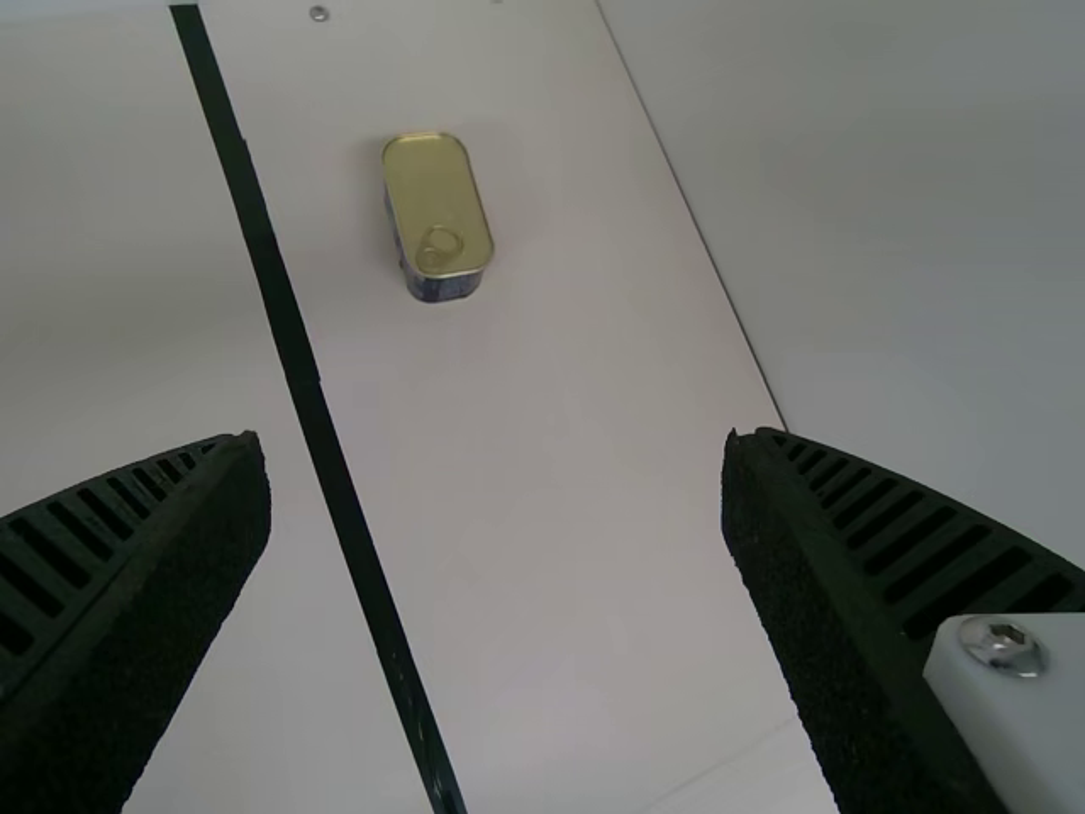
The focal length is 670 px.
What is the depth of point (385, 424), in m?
0.420
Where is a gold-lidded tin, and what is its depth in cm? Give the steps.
Position in the image: (431, 194)
Opposite edges: (417, 132), (457, 297)
Apparent span = sqrt((457 - 417)^2 + (297 - 132)^2) = 170 px
Real span ≈ 10.7 cm
Depth = focal length * real span / apparent span = 670 * 10.7 / 170 = 42.2 cm
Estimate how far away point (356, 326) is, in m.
0.433
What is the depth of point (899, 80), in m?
0.340
